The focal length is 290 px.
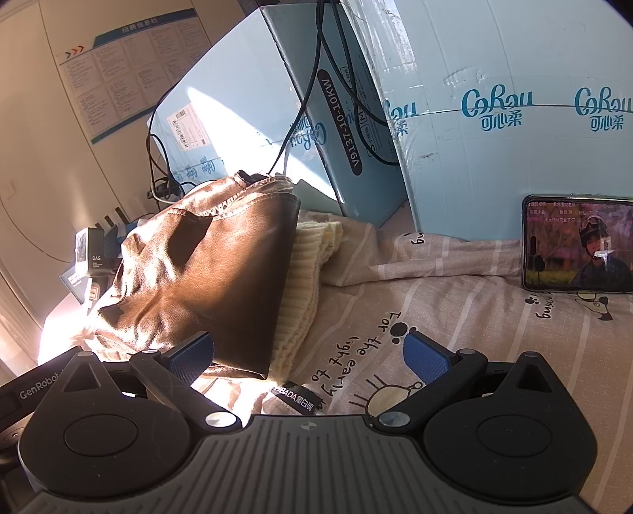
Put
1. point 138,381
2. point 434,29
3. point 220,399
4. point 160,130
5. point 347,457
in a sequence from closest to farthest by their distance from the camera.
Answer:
point 347,457 → point 138,381 → point 434,29 → point 220,399 → point 160,130

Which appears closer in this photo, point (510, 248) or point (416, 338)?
point (416, 338)

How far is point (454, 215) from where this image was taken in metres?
0.223

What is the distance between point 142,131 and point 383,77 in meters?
2.046

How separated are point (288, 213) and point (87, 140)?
1.947m

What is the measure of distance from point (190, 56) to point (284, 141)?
2.258m

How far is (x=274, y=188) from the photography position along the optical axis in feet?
0.989

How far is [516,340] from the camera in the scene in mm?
152

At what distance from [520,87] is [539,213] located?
9.4 centimetres

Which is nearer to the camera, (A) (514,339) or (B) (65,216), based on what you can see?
(A) (514,339)

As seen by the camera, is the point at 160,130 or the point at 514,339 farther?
the point at 160,130

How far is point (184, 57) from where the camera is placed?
172.1 centimetres

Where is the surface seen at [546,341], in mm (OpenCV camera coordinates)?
(155, 50, 139)

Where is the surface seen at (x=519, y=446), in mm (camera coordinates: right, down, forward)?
(42, 36, 39)

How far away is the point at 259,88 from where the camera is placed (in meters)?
0.266

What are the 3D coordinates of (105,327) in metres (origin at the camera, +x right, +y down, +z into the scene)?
(-0.182, 0.058, 0.219)

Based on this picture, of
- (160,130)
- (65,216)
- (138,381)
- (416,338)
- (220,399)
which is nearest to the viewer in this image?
(138,381)

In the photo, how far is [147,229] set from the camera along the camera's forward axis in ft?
1.191

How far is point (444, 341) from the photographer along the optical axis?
182 millimetres

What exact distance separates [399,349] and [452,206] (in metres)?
0.122

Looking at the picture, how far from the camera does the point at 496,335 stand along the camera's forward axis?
16.2cm

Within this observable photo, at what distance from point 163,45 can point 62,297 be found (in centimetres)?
188.8

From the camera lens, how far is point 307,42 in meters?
0.222
